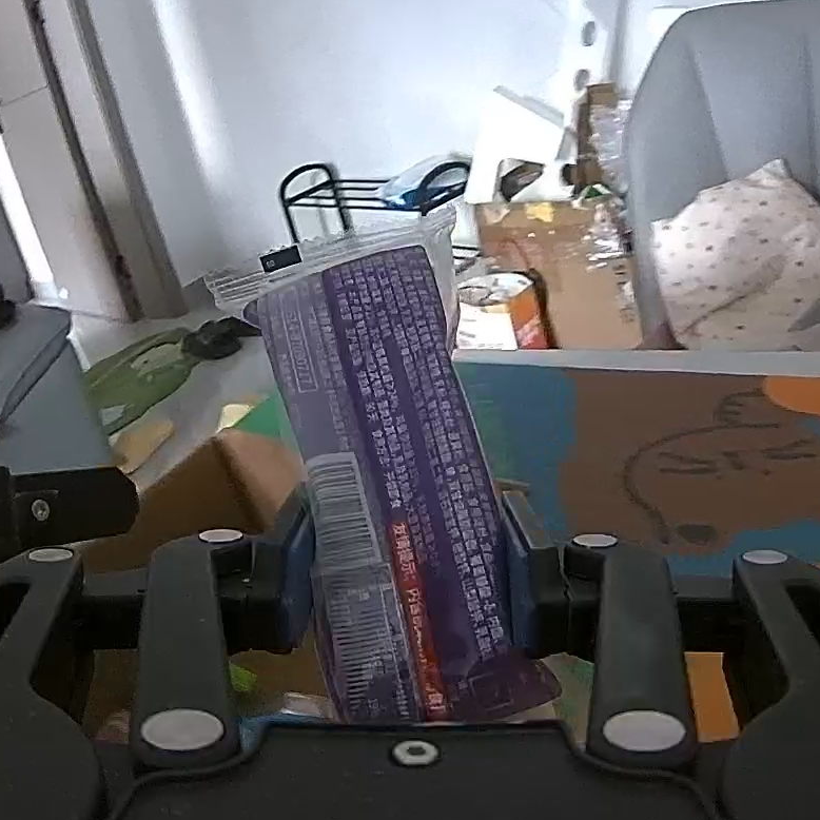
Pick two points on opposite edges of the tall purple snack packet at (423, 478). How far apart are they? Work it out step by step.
Actual size ≈ 2.9 cm
Edge pixels: (311, 505), (486, 464)
Apparent size = √((486 − 311)² + (505 − 464)²) = 180 px
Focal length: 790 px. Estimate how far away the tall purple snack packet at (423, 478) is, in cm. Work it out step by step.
Distance = focal length × actual size / apparent size = 790 × 2.9 / 180 = 12.7 cm
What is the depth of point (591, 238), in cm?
181.5
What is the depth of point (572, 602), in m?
0.096
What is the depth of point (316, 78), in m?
2.414
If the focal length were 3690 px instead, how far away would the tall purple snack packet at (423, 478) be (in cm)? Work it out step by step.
Distance = focal length × actual size / apparent size = 3690 × 2.9 / 180 = 59.5 cm
